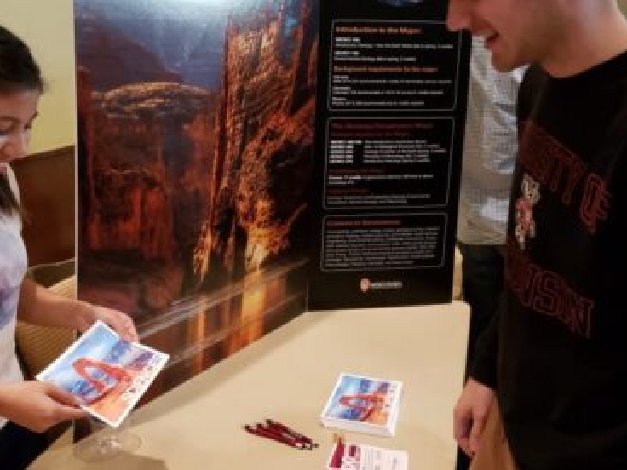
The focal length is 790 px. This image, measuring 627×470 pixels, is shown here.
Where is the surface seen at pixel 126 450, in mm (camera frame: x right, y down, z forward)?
(-367, 423, 1545)

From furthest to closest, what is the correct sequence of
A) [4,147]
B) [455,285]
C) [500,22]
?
1. [455,285]
2. [4,147]
3. [500,22]

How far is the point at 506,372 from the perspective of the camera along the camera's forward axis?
49.2 inches

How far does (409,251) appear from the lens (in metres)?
2.37

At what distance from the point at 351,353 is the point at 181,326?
0.48 metres

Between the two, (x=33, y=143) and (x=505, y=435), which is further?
(x=33, y=143)

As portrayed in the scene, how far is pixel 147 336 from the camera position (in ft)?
5.58

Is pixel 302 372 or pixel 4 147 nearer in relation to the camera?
pixel 4 147

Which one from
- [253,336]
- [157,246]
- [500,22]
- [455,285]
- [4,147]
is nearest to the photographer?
[500,22]

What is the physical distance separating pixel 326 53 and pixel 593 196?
1.22 meters

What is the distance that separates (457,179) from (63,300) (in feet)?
4.07

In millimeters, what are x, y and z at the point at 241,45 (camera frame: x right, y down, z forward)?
(-164, -431, 1767)

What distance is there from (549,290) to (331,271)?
3.99 ft

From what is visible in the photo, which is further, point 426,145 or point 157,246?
point 426,145

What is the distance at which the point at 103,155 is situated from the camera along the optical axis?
4.86 ft

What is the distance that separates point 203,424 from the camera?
5.47ft

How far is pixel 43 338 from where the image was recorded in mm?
1830

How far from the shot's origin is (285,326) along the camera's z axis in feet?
7.22

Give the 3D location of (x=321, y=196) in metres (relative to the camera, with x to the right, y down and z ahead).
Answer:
(0.02, -0.11, 2.23)

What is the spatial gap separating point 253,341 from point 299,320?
22 cm

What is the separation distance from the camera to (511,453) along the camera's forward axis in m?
1.26

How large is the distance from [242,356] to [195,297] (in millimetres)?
247

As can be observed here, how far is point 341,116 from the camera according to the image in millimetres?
2176
